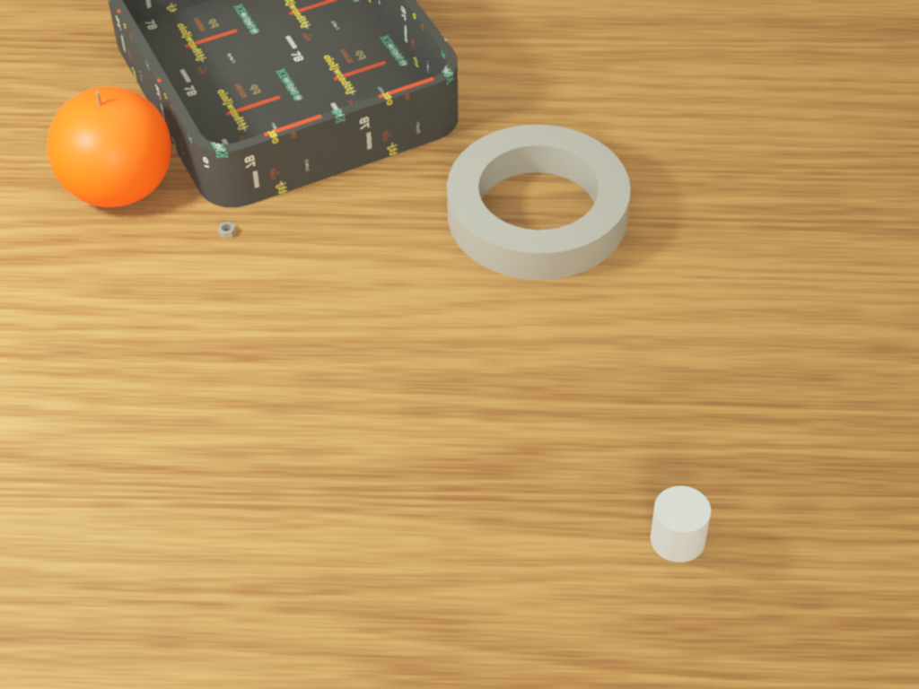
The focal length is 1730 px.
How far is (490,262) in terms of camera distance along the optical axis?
1074 millimetres

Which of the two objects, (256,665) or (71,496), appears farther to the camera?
(71,496)

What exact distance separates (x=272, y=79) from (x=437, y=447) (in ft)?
1.10

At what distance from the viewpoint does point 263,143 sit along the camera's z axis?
1086 mm

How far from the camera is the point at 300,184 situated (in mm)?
1126

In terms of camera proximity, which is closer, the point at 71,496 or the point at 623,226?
the point at 71,496

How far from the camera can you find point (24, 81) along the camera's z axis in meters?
1.20

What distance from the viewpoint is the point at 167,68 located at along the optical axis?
1201mm

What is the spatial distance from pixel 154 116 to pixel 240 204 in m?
0.08

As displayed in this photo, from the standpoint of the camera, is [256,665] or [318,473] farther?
[318,473]

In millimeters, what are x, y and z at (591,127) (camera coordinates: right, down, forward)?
(89, -146, 1162)

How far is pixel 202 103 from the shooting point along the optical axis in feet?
3.86

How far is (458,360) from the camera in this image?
1031 millimetres

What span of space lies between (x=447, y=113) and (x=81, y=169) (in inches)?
9.52

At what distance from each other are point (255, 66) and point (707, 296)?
0.36 meters

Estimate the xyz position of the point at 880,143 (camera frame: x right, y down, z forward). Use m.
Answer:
(0.280, -0.133, 1.149)

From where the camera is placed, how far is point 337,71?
1.20 metres
